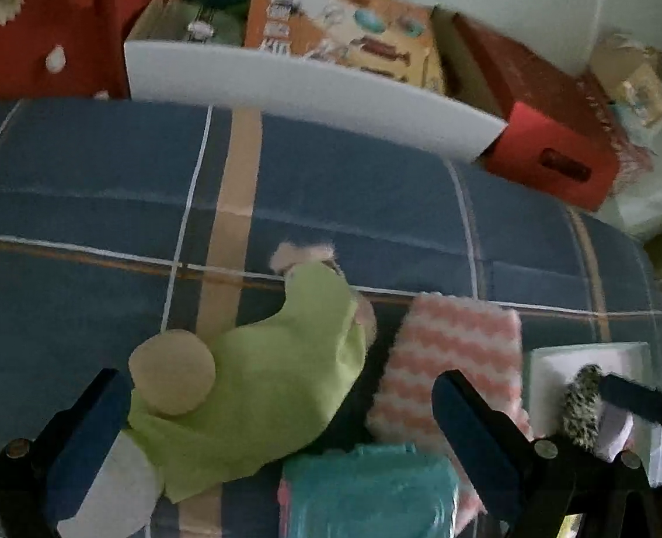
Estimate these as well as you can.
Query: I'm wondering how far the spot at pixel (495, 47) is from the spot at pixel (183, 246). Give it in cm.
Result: 54.8cm
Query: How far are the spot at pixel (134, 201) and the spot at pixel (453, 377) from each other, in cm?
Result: 22.8cm
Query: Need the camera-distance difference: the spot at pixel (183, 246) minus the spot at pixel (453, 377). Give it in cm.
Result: 11.9cm
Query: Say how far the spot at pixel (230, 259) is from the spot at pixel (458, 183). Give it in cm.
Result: 23.8cm
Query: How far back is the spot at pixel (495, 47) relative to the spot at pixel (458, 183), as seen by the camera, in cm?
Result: 11.0cm
